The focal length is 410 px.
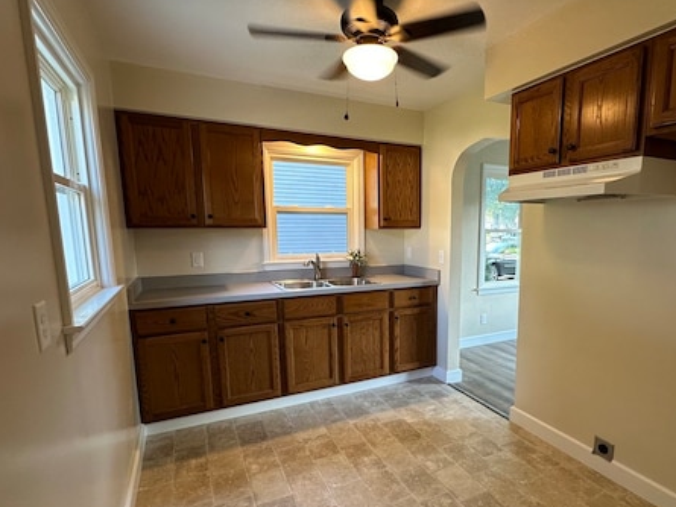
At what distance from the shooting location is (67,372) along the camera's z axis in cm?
139

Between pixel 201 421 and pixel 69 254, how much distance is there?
1.67 metres

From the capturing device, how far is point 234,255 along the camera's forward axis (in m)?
3.65

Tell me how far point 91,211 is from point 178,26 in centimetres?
115

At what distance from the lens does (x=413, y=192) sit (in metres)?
3.89

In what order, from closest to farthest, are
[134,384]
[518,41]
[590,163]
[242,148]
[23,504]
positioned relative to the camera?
[23,504], [590,163], [518,41], [134,384], [242,148]

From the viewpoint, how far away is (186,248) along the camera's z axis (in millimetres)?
3496

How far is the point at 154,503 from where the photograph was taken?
223 cm

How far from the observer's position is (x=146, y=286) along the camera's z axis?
11.2 feet

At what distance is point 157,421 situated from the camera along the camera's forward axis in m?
2.98

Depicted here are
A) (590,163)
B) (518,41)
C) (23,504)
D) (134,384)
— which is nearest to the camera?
(23,504)

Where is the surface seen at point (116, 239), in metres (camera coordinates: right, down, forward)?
(-1.26, -0.07, 2.64)

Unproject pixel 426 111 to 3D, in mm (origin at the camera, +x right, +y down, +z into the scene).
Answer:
(844, -1301, 3881)

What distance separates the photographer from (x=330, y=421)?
302cm

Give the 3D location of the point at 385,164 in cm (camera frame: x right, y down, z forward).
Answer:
(45, -79, 379)

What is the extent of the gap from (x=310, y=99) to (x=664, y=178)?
2628 mm

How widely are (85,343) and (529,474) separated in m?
2.29

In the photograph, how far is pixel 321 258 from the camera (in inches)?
155

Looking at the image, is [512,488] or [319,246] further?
[319,246]

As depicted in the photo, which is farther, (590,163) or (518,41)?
(518,41)

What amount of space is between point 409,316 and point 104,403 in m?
2.41

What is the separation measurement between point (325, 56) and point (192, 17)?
0.78m

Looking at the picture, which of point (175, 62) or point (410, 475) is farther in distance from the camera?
point (175, 62)
